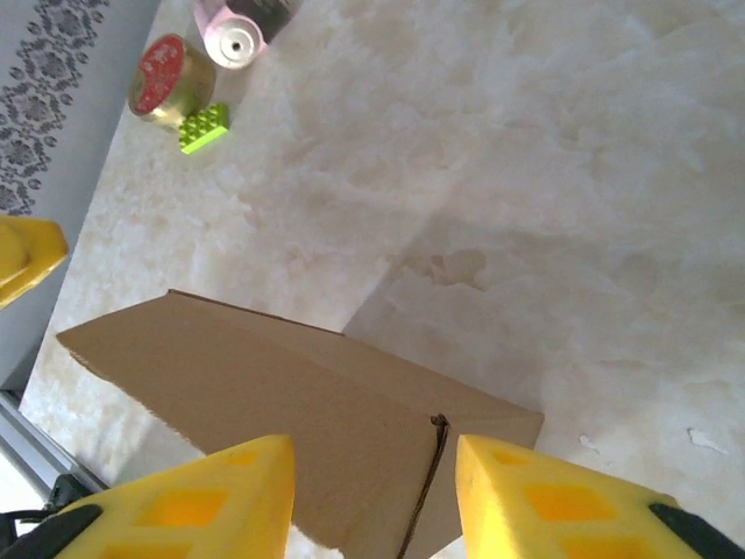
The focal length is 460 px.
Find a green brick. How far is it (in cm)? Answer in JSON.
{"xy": [204, 128], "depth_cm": 46.9}
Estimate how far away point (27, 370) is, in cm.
62.1
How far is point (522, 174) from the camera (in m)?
0.300
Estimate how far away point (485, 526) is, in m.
0.073
